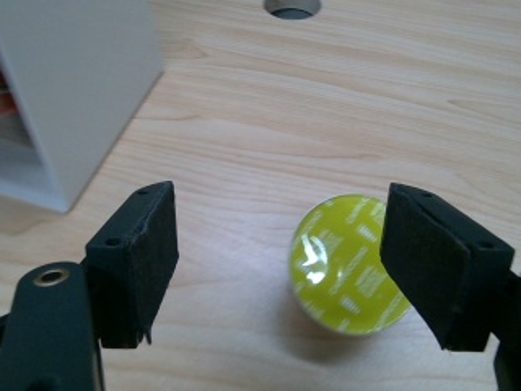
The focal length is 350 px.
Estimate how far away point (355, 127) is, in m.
0.223
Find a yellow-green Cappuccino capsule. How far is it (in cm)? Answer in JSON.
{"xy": [350, 297], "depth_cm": 13.2}
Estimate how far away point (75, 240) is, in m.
0.181
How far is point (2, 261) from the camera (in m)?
0.176
